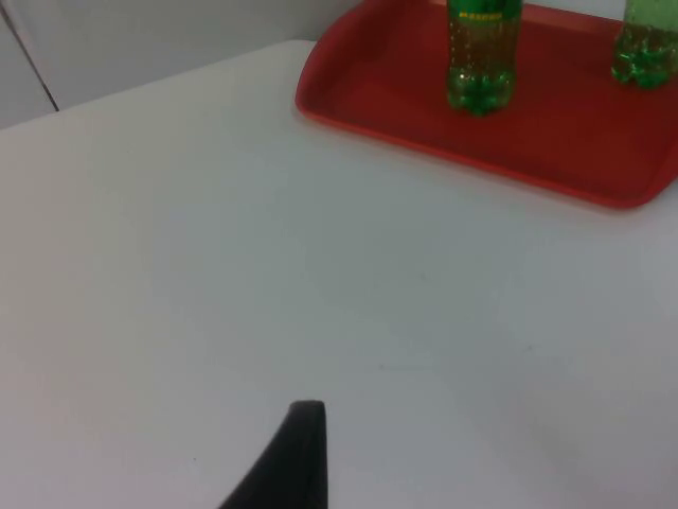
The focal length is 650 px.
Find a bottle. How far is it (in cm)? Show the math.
Position in the image: (483, 25)
Opposite edges: (449, 57), (515, 57)
Span in the image = 515 − 449 = 66 px
Real span ≈ 5.8 cm
Depth = focal length × real span / span in the image = 650 × 5.8 / 66 = 57.1 cm
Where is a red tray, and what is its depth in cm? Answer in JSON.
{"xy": [580, 135], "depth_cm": 58.7}
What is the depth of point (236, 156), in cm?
62.5
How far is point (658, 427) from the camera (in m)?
0.408
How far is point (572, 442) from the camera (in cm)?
40.8
